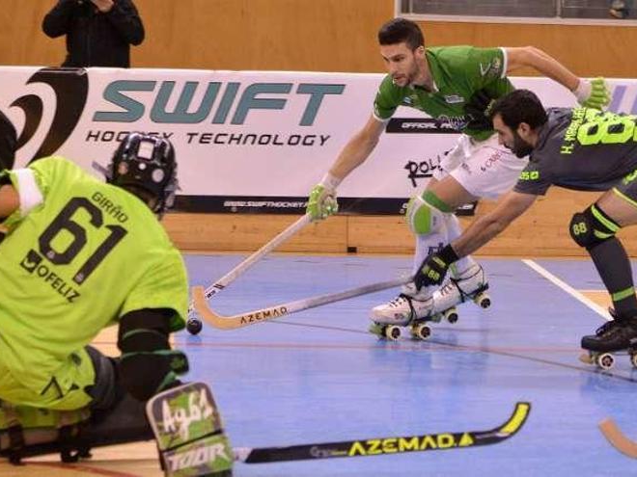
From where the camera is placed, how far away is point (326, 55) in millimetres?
26750

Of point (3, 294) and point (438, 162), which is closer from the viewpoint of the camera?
point (3, 294)

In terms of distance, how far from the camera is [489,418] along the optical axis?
11859 millimetres

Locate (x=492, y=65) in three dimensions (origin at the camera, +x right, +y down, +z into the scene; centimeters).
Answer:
(88, -88, 1529)

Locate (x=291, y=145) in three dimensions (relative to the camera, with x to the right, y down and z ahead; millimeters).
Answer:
(-189, -667, 21609)

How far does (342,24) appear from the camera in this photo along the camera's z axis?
26.7 meters

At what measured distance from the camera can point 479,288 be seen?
55.4 feet

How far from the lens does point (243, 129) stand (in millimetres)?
21547

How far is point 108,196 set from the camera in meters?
8.89

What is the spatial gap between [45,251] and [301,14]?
706 inches

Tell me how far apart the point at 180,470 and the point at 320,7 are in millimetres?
18855

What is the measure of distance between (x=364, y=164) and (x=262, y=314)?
20.5 ft

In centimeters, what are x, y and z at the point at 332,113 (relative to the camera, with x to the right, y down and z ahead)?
(10, -90, 2164)

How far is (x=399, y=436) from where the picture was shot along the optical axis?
1111cm

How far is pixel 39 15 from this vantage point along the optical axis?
2664 centimetres

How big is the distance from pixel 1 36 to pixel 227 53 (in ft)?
6.60

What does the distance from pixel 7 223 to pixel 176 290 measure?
650 mm

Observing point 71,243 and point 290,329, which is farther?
point 290,329

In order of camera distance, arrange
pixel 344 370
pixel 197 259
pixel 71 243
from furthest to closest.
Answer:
1. pixel 197 259
2. pixel 344 370
3. pixel 71 243

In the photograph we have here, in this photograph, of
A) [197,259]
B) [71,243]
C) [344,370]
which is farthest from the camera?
[197,259]

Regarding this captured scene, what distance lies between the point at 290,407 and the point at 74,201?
3.40 metres

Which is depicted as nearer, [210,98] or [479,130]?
[479,130]

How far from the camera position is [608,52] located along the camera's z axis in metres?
26.7
